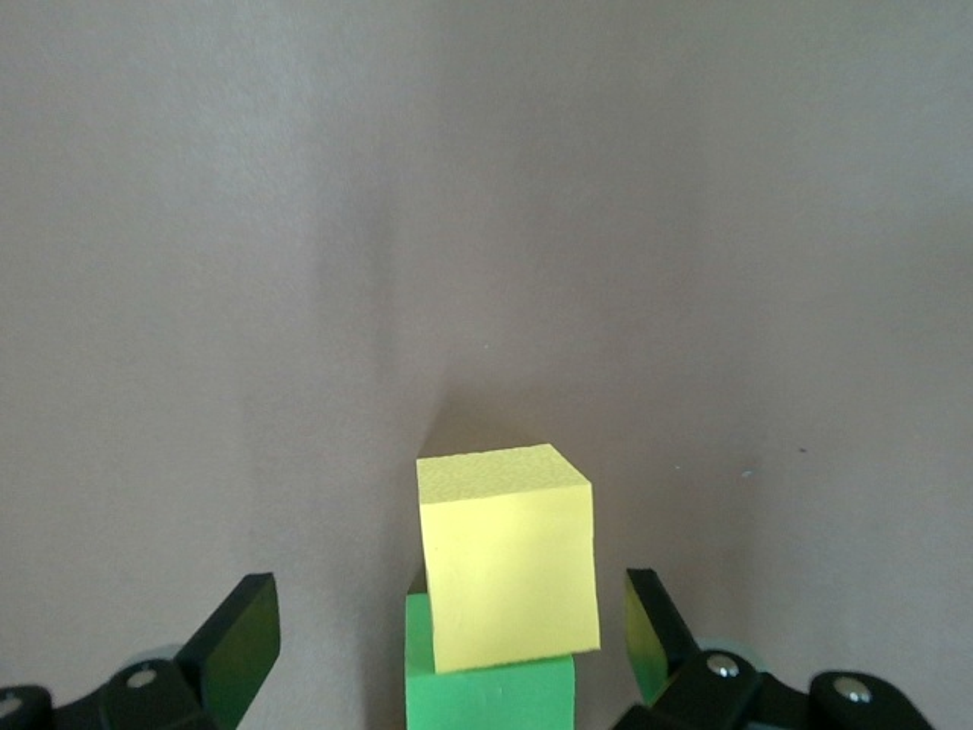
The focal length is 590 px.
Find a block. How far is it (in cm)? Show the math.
Position in the image: (508, 520)
Edge pixels: (426, 565), (591, 548)
Apparent size = √((591 - 426)² + (565 - 548)²) = 166 px
Physical size ≈ 5.3 cm
Distance from the camera = focal length × physical size / apparent size = 590 × 5.3 / 166 = 18.8 cm
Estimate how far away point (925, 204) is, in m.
0.272
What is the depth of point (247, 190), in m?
0.233
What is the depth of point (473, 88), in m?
0.240
